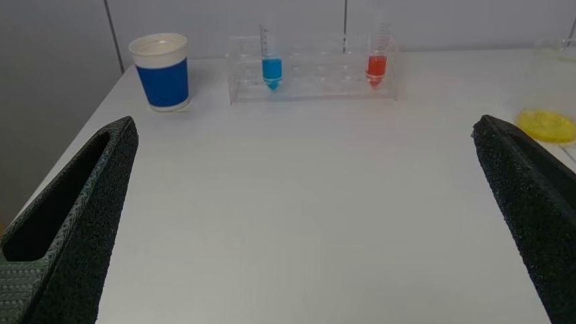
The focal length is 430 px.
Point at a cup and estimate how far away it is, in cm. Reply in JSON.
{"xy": [159, 50], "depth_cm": 60.4}
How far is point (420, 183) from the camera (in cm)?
45.6
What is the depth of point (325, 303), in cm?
34.0
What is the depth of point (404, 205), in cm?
43.0
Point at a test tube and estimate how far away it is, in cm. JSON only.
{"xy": [271, 60], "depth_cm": 60.8}
